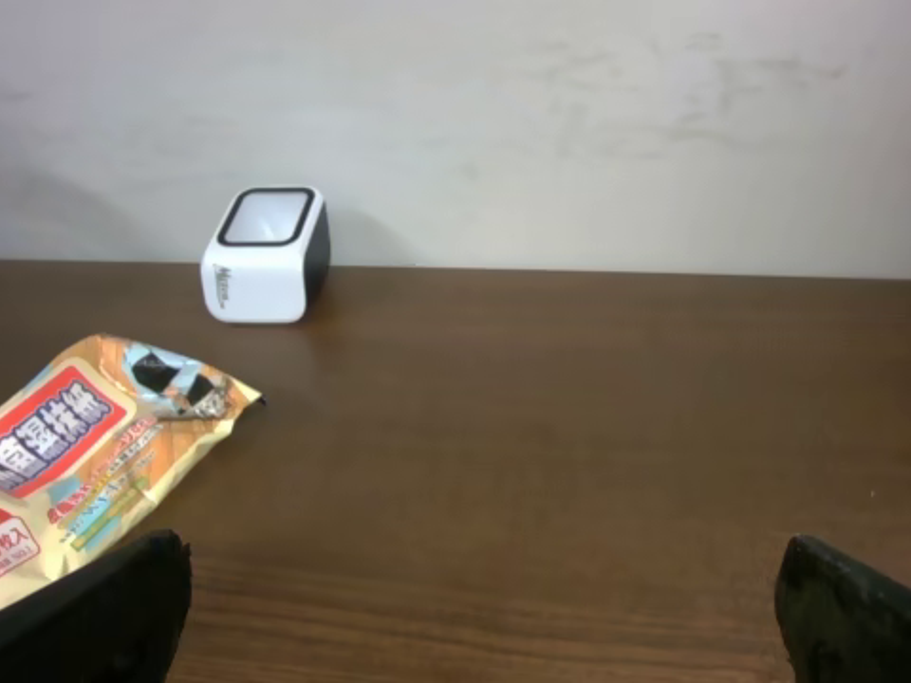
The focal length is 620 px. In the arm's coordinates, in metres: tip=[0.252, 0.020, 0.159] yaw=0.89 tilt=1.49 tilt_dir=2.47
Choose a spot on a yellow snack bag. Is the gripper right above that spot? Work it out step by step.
Yellow snack bag: pixel (12, 496)
Going straight down, the gripper lands: below the picture
Offset right in the picture ~ -0.231 m
Offset up in the picture ~ 0.153 m
Picture right, in the arm's axes = (cos(yaw), sin(yaw)) = (cos(0.89), sin(0.89)) = (0.629, 0.777)
Picture up, in the arm's axes = (-sin(yaw), cos(yaw)) = (-0.777, 0.629)
Move = offset right * picture right + offset up * picture up = -0.231 * (0.629, 0.777) + 0.153 * (-0.777, 0.629) = (-0.264, -0.083) m
Goal = tip + move = (0.252, 0.020) + (-0.264, -0.083) = (-0.012, -0.063) m
Length of the move = sqrt((-0.264)**2 + (-0.083)**2) = 0.277 m
Lined up (within 0.02 m)? 0.277 >= 0.02, so no
